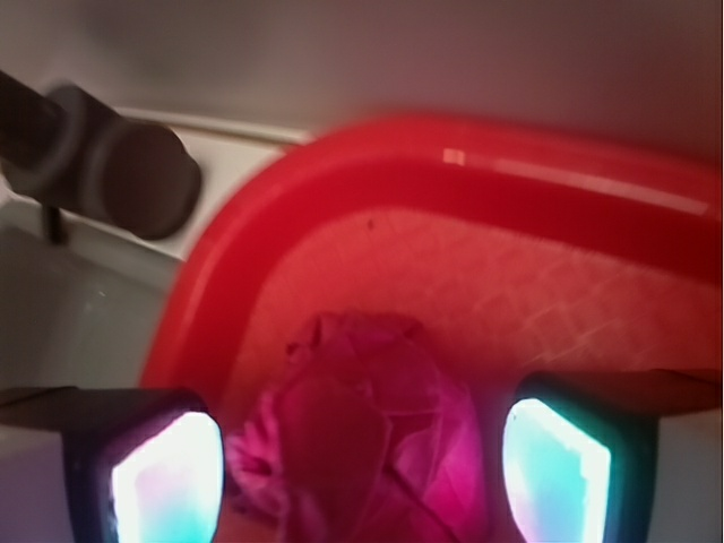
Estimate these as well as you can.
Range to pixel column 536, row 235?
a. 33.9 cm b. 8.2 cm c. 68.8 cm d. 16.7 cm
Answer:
b
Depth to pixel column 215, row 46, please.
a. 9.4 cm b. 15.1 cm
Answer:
a
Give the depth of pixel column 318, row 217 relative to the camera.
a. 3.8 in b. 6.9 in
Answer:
a
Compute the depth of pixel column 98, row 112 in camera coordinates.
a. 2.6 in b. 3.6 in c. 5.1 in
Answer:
b
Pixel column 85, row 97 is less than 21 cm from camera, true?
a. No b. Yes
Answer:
b
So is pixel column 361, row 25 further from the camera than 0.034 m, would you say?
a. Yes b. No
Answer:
a
